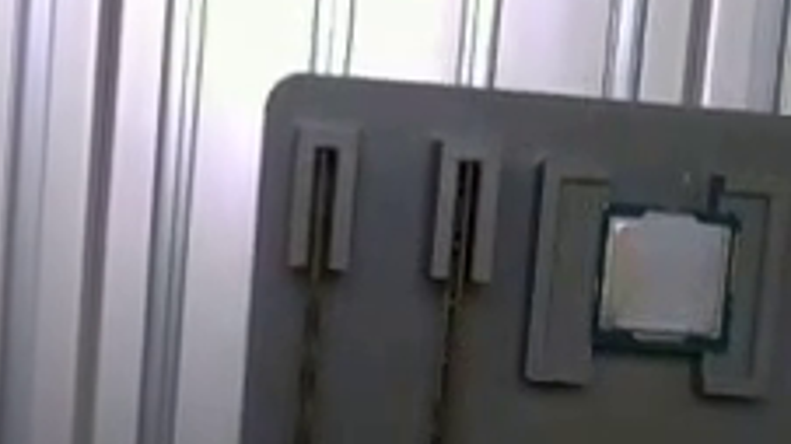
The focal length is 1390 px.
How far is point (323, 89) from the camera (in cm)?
35.9
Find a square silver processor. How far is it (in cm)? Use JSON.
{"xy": [666, 263], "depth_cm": 35.4}
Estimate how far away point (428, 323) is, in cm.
36.3
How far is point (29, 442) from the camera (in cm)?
37.3
